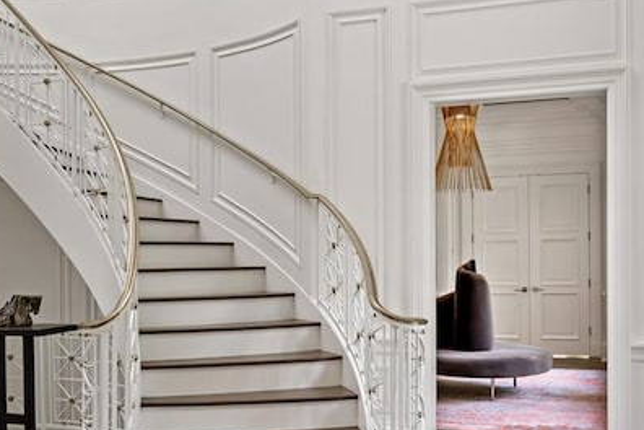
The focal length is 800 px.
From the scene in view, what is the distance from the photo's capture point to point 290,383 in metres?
4.59

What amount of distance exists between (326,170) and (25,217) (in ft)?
7.27

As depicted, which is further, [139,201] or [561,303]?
[561,303]

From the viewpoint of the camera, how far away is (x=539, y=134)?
405 inches

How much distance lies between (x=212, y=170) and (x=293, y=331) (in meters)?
1.66

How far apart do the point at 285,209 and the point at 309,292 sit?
656 mm

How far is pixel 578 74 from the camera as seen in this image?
479 cm

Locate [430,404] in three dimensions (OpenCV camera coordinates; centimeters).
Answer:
(68, 119, 498)

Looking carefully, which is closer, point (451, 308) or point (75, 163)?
point (75, 163)

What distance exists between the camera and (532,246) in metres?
10.3

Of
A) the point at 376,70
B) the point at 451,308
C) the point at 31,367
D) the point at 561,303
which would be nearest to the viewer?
the point at 31,367

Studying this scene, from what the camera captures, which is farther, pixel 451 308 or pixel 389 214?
pixel 451 308

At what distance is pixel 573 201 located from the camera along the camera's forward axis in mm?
10142

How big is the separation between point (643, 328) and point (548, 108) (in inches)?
230

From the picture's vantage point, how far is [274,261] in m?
5.71

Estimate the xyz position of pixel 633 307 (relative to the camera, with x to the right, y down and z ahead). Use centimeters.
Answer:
(181, 53, 466)

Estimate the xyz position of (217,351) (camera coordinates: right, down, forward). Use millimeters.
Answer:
(-625, 809, 4751)

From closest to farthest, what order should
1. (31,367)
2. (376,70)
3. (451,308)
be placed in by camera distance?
(31,367)
(376,70)
(451,308)

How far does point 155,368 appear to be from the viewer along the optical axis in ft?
14.5

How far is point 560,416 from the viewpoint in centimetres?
637

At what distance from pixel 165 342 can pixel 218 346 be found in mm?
318

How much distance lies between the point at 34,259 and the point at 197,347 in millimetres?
1729

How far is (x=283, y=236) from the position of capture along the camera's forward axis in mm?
5683
